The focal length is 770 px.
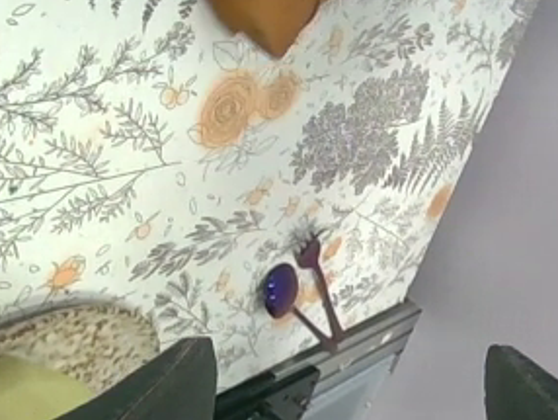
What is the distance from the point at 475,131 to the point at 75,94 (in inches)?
18.26

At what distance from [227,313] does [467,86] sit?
11.23 inches

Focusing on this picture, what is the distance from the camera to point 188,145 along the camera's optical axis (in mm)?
405

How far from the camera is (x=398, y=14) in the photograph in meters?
0.498

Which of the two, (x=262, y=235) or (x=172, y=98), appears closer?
(x=172, y=98)

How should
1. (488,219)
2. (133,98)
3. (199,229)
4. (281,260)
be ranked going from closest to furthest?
(133,98)
(199,229)
(281,260)
(488,219)

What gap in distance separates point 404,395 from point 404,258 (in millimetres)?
219

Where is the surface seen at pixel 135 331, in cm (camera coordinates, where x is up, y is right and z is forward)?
(-6.9, -8.1, 44.1)

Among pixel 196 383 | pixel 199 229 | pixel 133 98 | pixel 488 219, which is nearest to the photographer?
pixel 196 383

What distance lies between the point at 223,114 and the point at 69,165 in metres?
0.095

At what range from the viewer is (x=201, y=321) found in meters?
0.506

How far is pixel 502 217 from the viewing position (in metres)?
0.759

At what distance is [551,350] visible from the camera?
750 mm

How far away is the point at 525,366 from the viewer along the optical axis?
0.396 ft

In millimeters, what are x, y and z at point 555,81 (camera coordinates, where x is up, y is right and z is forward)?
(121, 259, 704)

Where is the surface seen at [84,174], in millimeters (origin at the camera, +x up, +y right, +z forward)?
(15, -87, 360)

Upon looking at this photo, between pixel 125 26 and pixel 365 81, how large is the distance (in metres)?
0.213

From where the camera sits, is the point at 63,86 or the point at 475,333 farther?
the point at 475,333

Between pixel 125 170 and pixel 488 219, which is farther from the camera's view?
pixel 488 219

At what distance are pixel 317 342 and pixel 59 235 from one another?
359mm

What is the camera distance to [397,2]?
489 mm

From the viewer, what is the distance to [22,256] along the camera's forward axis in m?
0.356

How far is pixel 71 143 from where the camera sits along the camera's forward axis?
345 mm
